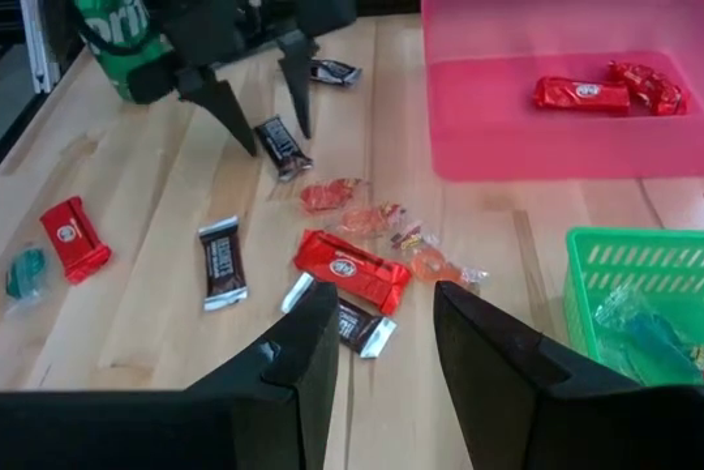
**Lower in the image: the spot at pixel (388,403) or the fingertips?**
The spot at pixel (388,403)

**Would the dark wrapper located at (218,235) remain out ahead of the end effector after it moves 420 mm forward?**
No

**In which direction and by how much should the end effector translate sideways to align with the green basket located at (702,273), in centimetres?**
Right: 19.8 cm

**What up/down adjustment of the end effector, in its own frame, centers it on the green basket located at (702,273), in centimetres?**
Down: 5.7 cm

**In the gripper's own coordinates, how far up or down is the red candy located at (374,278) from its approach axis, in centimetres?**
Down: 7.5 cm

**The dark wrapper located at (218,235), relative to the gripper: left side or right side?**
Left

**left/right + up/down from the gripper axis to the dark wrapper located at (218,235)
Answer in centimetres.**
Left: 12.1 cm, then down: 6.5 cm

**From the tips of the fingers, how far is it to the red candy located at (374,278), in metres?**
About 0.182 m

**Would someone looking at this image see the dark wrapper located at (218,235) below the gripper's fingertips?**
No

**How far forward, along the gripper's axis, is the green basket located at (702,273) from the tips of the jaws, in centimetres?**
About 13.5 cm

